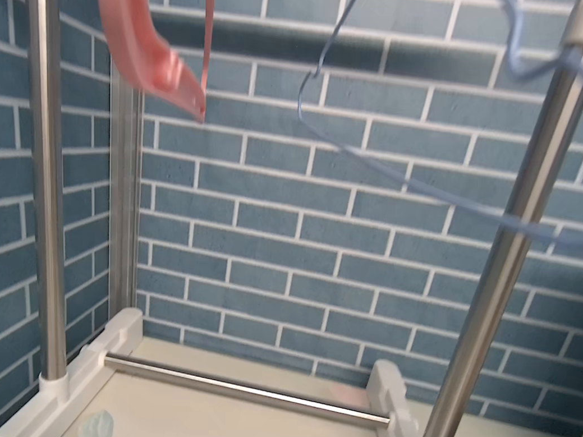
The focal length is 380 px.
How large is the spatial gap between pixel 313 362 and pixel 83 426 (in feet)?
1.084

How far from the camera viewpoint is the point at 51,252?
0.992 feet

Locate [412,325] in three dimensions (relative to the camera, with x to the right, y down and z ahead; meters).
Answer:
(0.168, 0.146, 0.544)

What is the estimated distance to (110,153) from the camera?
501mm

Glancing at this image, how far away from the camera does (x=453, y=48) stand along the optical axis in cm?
48.4

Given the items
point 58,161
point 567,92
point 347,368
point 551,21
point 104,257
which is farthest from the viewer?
point 347,368

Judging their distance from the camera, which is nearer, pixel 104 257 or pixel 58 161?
pixel 58 161

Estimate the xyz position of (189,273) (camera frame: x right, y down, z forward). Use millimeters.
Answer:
(-158, 81, 558)

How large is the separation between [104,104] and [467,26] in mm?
438

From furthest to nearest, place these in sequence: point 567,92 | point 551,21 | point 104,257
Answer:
point 104,257 → point 551,21 → point 567,92

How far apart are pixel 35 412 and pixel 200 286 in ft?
0.919

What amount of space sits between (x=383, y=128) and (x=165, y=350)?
40.9 cm

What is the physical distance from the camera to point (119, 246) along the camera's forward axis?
1.713ft

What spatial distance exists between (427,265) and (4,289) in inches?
19.69

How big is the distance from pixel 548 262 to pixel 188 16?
542 mm

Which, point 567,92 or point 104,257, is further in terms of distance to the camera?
point 104,257

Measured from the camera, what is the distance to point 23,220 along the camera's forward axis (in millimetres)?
349

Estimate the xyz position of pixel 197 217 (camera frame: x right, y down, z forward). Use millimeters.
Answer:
(-140, 2, 543)

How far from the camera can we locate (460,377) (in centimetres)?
30.9

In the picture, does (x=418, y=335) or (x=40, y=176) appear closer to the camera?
(x=40, y=176)

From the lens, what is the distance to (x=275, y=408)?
43.1 centimetres

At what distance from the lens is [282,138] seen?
20.31 inches

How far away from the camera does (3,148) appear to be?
0.319 meters
